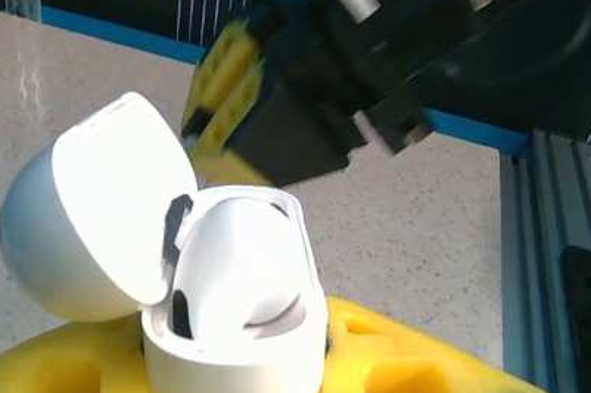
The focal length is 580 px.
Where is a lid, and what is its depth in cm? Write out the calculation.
Position in the image: (86, 212)
Edges: (54, 143), (155, 302)
Span in pixels = √((155 - 54)² + (302 - 143)²) = 188 px
True span ≈ 2.0 cm
Distance from the camera = focal length · true span / span in pixels = 580 · 2.0 / 188 = 6.2 cm
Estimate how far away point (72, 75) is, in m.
0.689
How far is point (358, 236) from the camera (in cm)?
50.5
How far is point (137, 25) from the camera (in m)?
0.834
